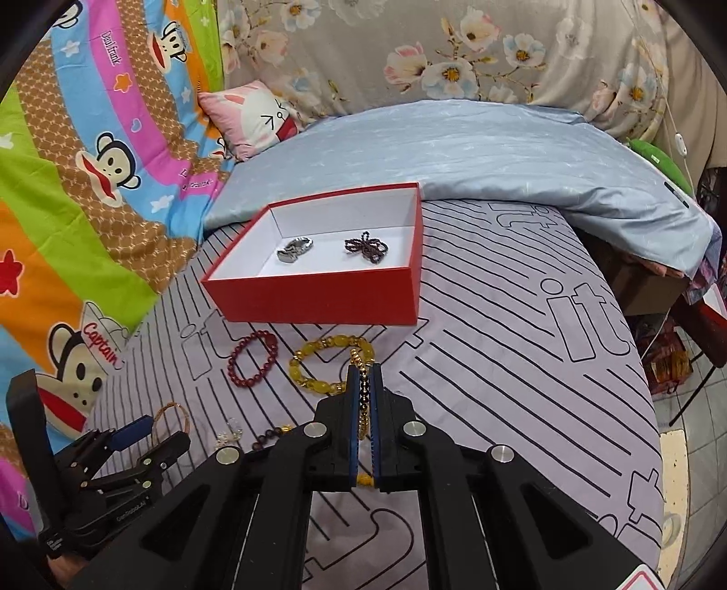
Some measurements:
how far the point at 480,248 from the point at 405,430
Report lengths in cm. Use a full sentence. The segment joining the point at 480,248 and the point at 405,430 has a length of 28.8 cm.
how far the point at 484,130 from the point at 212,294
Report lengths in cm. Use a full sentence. The segment joining the point at 484,130 and the point at 212,294 has a length of 75.9 cm.
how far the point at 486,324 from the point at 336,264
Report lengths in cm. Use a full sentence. The segment joining the point at 486,324 and the point at 336,264 has a length of 19.5 cm.
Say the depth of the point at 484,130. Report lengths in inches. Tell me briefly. The depth of the point at 484,130 is 24.1 in.
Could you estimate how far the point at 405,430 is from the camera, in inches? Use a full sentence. Seen from the camera, the point at 405,430 lies at a depth of 3.0 in.
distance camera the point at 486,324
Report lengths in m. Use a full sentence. From the lens, the point at 486,324 is about 0.239 m away.
